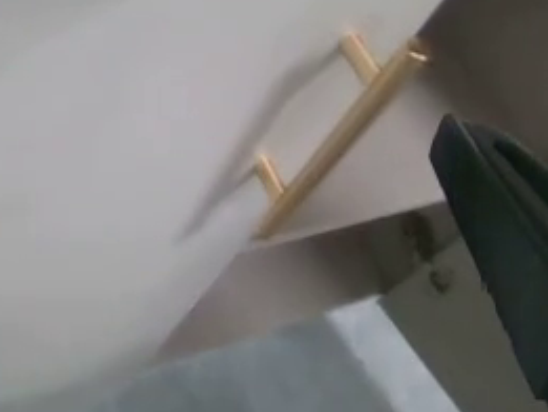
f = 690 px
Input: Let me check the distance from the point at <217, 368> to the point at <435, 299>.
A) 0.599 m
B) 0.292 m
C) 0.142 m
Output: B
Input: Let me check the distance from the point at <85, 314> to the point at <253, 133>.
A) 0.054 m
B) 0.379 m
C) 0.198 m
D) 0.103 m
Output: C
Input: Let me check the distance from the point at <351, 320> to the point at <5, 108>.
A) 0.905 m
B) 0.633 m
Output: A
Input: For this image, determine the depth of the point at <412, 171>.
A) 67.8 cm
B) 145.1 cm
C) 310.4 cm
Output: A
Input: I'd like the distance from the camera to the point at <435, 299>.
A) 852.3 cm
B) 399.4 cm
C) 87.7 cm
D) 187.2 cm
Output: C
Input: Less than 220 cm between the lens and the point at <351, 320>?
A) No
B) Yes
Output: B
